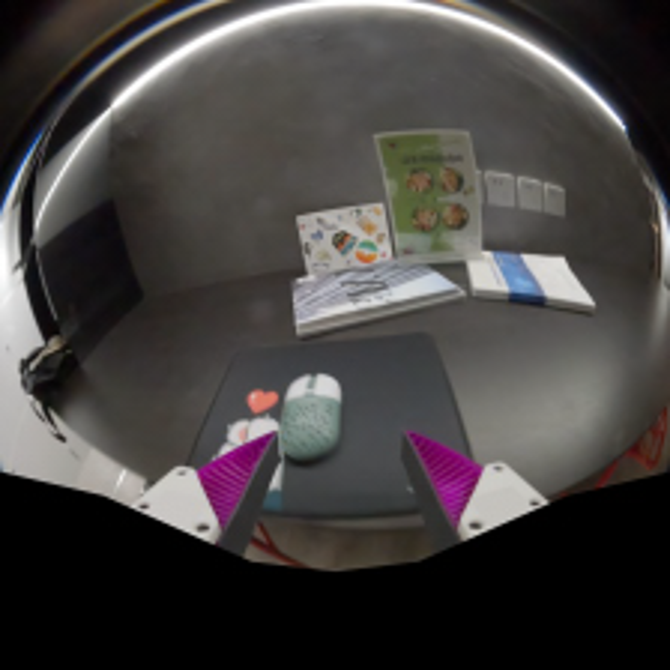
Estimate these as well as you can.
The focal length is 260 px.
Prompt: Tell me whether the spot at pixel (351, 450) is closer to the camera than the spot at pixel (453, 252).
(A) No
(B) Yes
Response: B

Prompt: At what distance from the camera does the spot at pixel (183, 303) appear?
(A) 65.4cm
(B) 30.4cm
(C) 303.5cm
(D) 140.9cm
Response: A

Prompt: How far is it from the spot at pixel (351, 450) over to the spot at pixel (533, 273)?
(A) 51.6cm
(B) 77.7cm
(C) 34.3cm
(D) 22.8cm
Response: A

Prompt: the depth at the spot at pixel (267, 315)?
(A) 49.7cm
(B) 35.0cm
Response: A

Prompt: Measure the straight-line distance from the spot at pixel (267, 315) to the spot at pixel (492, 324).
(A) 13.5cm
(B) 23.3cm
(C) 40.3cm
Response: C

Prompt: In terms of distance to the camera, which is greater: the spot at pixel (533, 273) or the spot at pixel (492, 324)?
(A) the spot at pixel (533, 273)
(B) the spot at pixel (492, 324)
Response: A

Prompt: Depth estimate for the spot at pixel (378, 249), please.
(A) 59.9cm
(B) 37.0cm
Response: A

